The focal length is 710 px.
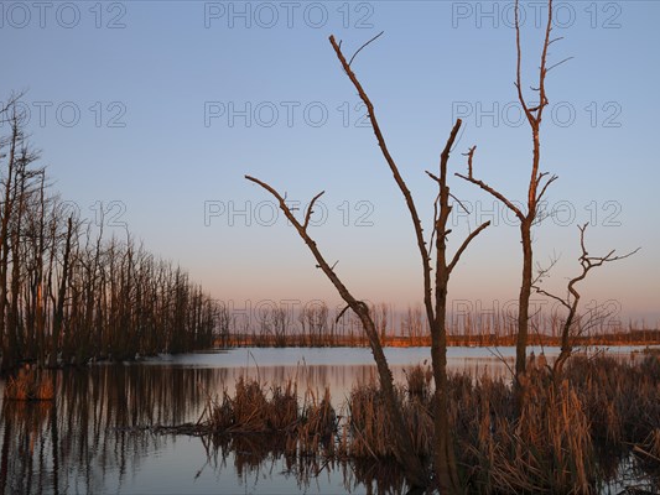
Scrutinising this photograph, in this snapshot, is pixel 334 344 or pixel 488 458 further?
pixel 334 344

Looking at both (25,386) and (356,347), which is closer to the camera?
(25,386)

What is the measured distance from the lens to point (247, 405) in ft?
36.9

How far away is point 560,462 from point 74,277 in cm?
3684

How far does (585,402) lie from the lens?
10210 mm

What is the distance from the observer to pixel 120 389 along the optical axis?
1895 cm

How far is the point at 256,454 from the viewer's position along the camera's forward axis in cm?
931

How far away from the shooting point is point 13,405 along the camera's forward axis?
14071 millimetres

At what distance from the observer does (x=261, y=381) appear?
65.1 feet

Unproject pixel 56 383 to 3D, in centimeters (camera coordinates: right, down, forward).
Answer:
(-812, 402, 2087)

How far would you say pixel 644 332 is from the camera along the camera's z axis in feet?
201

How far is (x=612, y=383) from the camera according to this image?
12.6m

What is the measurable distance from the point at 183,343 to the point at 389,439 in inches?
1879

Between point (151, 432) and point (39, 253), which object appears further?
point (39, 253)

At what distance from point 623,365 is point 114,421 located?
37.4 ft

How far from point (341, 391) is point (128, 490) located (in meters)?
11.4

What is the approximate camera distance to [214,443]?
1031 centimetres

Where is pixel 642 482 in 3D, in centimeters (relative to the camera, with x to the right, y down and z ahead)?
(331, 249, 749)

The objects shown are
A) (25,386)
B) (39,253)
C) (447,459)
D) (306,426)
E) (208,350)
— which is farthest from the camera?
(208,350)

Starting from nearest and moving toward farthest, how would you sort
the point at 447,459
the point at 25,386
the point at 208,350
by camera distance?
the point at 447,459 → the point at 25,386 → the point at 208,350

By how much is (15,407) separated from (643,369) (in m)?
13.6

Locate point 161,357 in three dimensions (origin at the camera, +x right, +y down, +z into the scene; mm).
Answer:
(-11387, 7411, 47618)

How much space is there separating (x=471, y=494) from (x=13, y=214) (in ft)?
75.7
